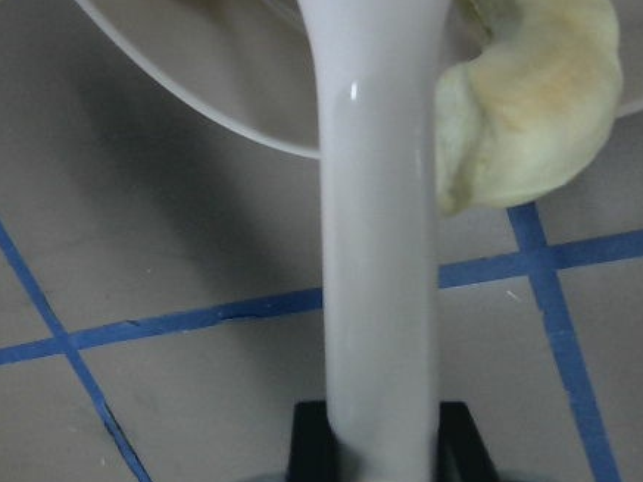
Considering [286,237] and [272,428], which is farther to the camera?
[272,428]

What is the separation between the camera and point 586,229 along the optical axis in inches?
9.05

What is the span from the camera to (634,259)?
0.750ft

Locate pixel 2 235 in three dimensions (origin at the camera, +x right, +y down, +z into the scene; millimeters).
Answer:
(-154, -3, 332)

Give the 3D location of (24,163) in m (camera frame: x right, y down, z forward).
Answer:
(-0.133, -0.035, 0.305)

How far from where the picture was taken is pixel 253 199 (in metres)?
0.27

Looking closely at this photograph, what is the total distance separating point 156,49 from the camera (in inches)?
7.11

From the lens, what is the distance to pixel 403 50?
12.7cm

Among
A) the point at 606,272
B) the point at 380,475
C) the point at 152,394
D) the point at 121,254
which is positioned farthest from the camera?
the point at 152,394

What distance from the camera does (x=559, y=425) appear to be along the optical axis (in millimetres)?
272

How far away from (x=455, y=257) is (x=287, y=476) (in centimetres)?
14.1

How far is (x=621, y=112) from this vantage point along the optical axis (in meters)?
0.20

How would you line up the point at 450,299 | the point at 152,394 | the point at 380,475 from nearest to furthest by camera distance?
1. the point at 380,475
2. the point at 450,299
3. the point at 152,394

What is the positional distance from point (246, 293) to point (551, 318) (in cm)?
12.4

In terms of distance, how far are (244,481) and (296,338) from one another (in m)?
0.10

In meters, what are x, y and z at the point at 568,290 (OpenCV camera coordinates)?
(0.088, 0.017, 0.243)

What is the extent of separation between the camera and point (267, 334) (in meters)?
0.30

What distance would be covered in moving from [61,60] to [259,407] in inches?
6.97

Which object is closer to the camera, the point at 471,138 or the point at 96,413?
the point at 471,138

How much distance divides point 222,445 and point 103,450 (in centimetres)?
8.1

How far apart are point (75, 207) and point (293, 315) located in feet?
0.36

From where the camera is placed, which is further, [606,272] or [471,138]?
[606,272]

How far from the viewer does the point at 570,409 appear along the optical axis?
267 mm
